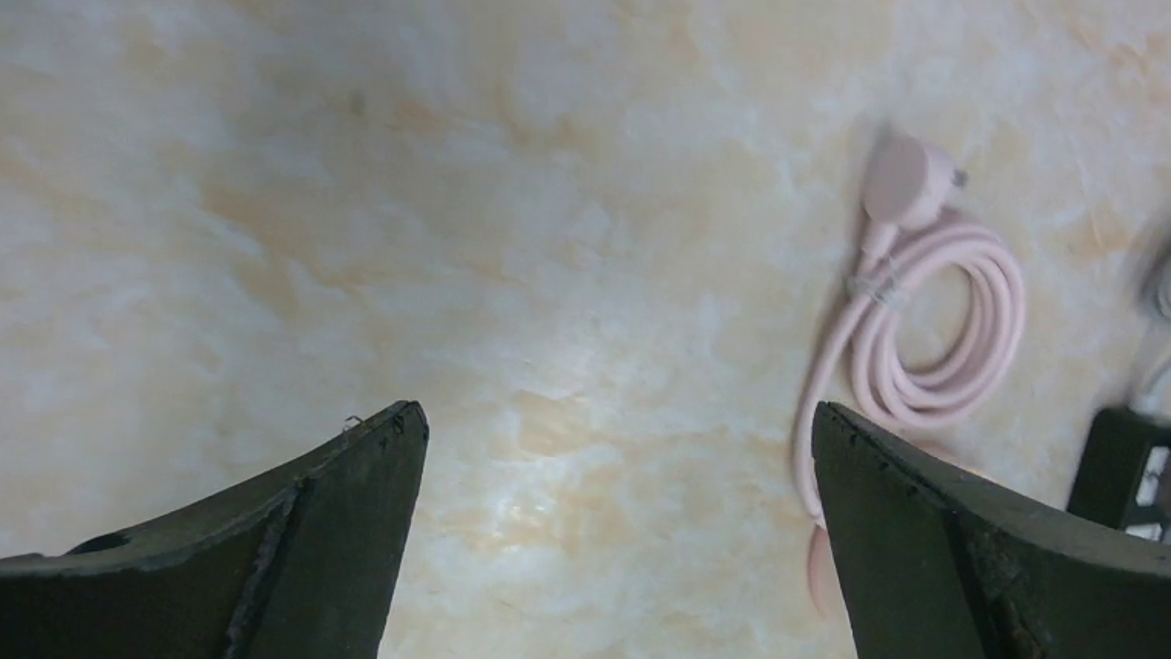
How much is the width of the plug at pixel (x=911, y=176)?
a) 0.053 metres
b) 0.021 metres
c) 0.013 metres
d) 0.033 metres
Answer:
d
